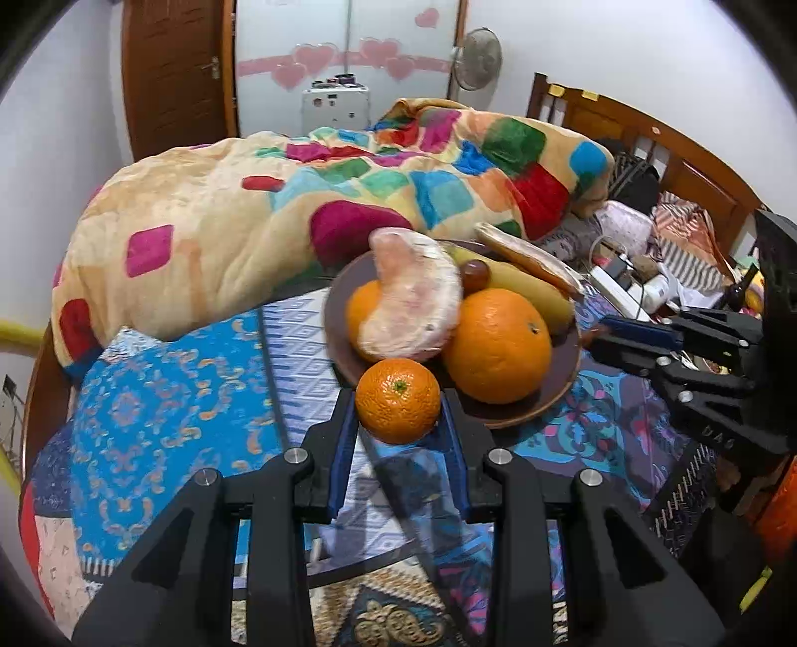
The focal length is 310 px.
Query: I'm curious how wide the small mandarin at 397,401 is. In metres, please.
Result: approximately 0.031 metres
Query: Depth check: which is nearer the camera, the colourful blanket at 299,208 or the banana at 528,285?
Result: the banana
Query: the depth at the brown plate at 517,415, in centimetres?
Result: approximately 16.1 centimetres
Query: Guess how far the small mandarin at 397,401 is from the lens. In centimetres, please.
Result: approximately 10.1 centimetres
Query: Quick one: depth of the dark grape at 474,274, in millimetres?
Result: approximately 168 millimetres
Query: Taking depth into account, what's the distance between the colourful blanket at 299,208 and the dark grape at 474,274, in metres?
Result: approximately 0.299 metres
